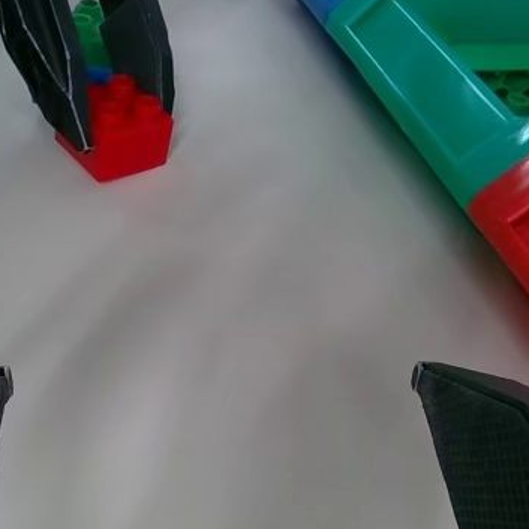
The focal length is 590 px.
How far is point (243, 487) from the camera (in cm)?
15.4
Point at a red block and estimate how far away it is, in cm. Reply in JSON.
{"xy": [131, 128], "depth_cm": 21.2}
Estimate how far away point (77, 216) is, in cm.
21.4
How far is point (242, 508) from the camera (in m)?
0.150
